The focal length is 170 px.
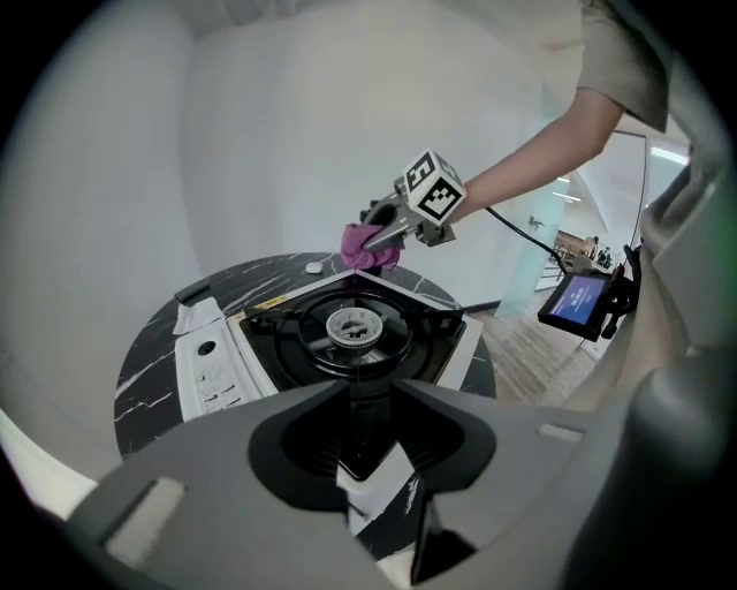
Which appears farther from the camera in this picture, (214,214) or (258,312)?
(214,214)

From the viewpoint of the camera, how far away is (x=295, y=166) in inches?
26.57

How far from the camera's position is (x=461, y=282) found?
4.526ft

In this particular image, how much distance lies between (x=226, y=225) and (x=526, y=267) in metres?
2.568

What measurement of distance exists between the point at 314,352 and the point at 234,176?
972 millimetres

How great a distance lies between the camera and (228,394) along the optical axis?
0.112m

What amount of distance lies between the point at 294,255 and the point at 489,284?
1.698 metres

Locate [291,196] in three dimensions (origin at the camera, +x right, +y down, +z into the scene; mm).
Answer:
(-369, -484, 745)

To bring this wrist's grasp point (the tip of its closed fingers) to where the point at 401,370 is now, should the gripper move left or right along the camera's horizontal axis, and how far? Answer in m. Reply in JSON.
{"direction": "right", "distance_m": 0.024}

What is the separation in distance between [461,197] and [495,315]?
6.676 feet

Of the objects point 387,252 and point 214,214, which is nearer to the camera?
point 387,252

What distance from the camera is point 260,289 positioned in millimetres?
421

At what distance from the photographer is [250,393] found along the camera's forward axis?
0.387 feet

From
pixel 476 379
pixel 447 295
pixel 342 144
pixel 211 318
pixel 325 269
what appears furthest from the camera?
pixel 342 144

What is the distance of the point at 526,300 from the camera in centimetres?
177.7

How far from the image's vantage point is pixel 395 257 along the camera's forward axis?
0.364 m

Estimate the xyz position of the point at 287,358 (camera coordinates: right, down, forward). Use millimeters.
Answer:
(-79, 63, 157)

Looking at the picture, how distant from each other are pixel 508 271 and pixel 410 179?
183.2cm

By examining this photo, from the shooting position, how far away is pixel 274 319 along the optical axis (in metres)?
0.198

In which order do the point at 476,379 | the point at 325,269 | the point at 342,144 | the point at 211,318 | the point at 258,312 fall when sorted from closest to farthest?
the point at 258,312 → the point at 476,379 → the point at 211,318 → the point at 325,269 → the point at 342,144

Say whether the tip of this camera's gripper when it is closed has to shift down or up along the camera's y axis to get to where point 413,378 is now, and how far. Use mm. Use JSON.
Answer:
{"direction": "down", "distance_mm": 24}

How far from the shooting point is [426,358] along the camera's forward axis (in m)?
0.170

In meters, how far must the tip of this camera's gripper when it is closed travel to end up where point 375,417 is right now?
0.043

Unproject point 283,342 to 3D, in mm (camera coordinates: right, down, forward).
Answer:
(-90, 51, 174)

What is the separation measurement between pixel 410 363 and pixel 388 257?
0.241 m

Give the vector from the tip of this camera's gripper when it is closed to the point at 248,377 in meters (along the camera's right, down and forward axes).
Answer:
(-0.116, 0.021, 0.021)

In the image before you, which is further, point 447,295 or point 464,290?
point 464,290
